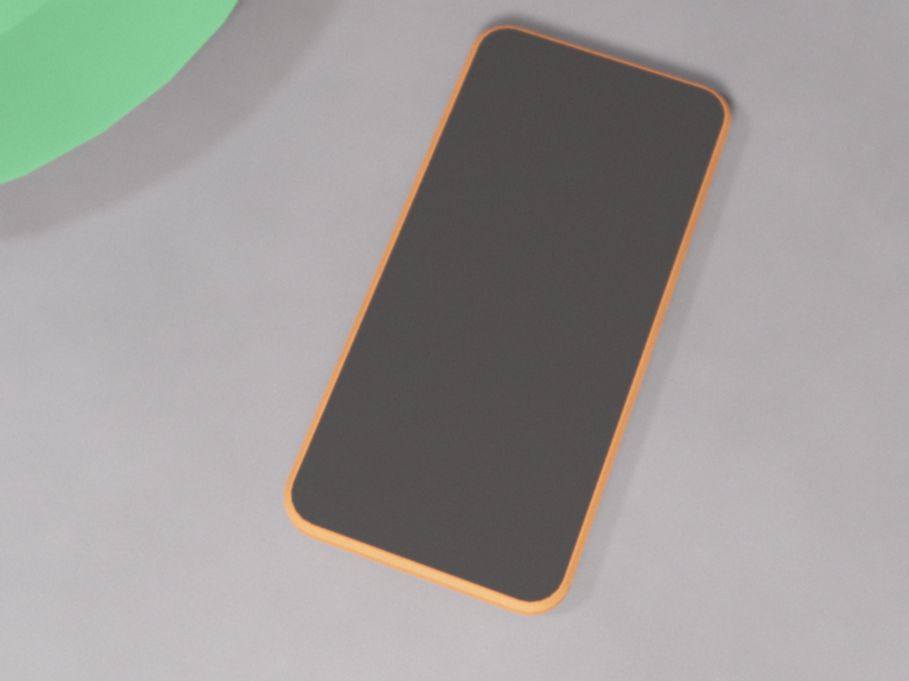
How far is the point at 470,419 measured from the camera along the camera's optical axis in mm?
394

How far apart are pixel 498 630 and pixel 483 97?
146 millimetres

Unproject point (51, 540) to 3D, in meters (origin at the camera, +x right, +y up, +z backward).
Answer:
(-0.102, -0.051, -0.391)

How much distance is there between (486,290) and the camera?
1.335 ft

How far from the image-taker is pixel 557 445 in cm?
39.1

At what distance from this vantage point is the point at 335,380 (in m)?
0.398

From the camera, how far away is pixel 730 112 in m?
0.428

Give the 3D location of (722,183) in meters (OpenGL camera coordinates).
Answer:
(0.074, 0.043, -0.427)

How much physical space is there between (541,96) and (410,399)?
9.5 centimetres

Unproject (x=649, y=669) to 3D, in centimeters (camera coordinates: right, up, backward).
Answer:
(4.8, -8.1, -37.9)

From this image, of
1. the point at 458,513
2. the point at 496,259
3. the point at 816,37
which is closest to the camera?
the point at 458,513

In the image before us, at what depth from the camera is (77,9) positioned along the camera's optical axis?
1.441 ft

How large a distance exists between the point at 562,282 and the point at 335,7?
0.110 metres

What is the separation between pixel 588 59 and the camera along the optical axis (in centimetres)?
43.2

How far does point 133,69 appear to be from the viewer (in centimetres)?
41.8

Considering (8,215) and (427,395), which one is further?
(8,215)

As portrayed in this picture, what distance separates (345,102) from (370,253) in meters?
0.047

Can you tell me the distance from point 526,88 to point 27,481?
0.170 m

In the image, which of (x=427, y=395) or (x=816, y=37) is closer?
(x=427, y=395)

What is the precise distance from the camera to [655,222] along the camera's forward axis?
1.358 ft

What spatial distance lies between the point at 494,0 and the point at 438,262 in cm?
8.9

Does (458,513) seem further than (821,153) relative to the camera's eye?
No

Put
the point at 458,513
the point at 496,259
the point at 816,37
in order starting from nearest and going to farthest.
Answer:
the point at 458,513
the point at 496,259
the point at 816,37
